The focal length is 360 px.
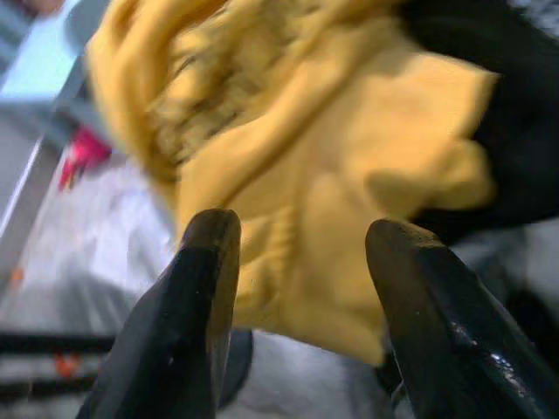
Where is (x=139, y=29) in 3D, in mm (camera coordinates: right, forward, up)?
(-69, 175, 89)

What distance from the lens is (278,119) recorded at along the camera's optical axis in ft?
0.579

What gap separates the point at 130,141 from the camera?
0.191 meters

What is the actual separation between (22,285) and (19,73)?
0.588 meters

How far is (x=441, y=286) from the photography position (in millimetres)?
64

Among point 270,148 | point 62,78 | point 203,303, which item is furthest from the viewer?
point 62,78

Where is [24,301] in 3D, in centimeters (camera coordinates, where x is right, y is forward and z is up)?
(-72.1, 100.2, -26.4)

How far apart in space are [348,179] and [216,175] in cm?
6.7

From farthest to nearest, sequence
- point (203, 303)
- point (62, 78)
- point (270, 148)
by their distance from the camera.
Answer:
point (62, 78), point (270, 148), point (203, 303)

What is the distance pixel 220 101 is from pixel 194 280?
14.1 cm

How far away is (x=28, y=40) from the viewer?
983 millimetres

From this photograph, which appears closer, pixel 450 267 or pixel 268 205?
pixel 450 267

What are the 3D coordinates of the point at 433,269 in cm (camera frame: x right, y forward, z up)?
(3.0, 6.8, -1.2)

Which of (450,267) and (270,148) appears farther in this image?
(270,148)

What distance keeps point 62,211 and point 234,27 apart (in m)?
1.134

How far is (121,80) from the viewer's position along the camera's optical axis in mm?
179

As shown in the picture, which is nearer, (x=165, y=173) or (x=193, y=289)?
(x=193, y=289)

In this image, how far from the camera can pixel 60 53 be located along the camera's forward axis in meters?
0.911

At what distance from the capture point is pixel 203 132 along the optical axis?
190 mm

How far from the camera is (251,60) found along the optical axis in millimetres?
182

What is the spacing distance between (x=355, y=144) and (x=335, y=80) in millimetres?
34

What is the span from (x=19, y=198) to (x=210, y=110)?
1151mm

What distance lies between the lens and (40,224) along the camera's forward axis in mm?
1100
